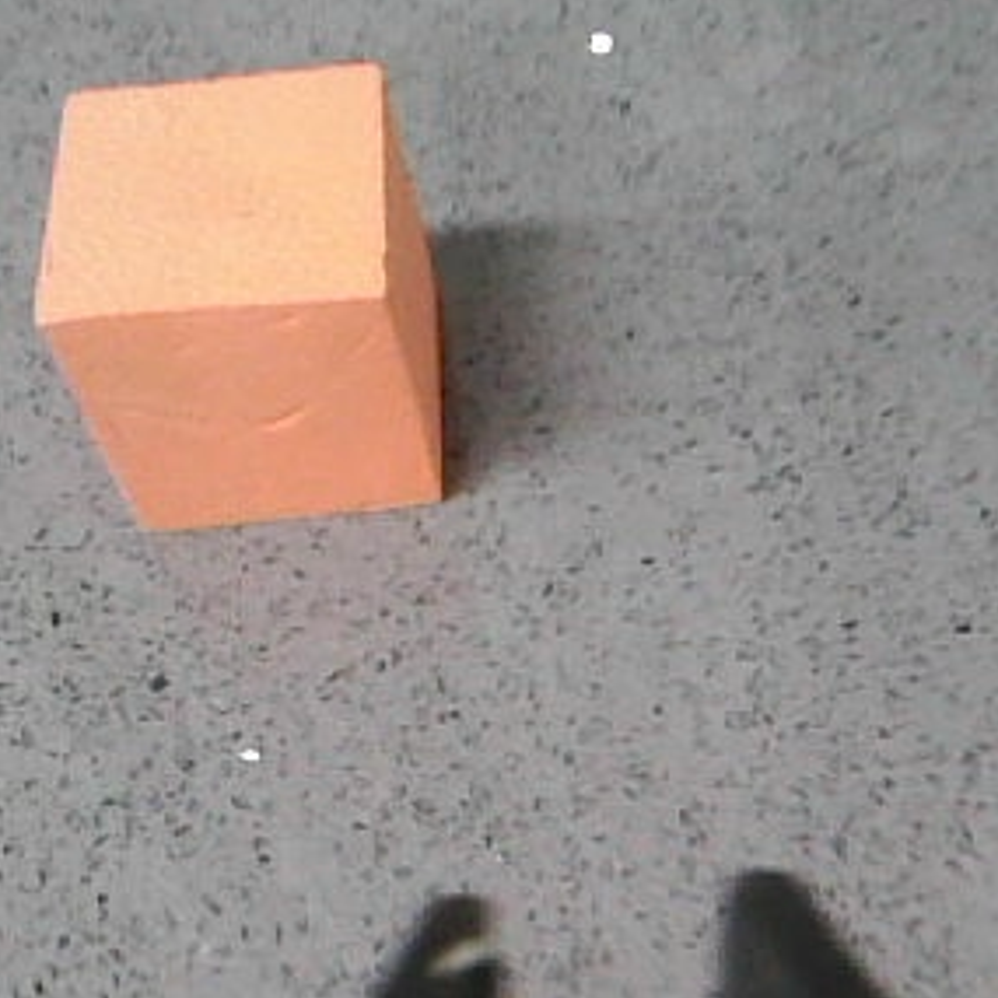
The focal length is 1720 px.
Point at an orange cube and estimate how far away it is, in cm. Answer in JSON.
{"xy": [236, 285], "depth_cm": 29.3}
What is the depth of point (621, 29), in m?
0.419
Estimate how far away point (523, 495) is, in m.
0.341
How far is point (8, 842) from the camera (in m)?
0.304
